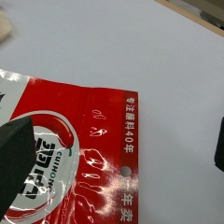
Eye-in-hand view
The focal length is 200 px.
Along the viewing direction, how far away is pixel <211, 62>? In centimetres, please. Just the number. 29.0
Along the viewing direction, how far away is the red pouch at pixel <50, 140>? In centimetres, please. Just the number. 15.2
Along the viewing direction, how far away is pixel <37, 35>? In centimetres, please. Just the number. 22.9
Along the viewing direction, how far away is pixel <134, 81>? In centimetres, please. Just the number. 22.3
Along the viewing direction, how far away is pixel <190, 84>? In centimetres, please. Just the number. 24.6
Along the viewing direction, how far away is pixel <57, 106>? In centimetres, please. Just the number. 17.2
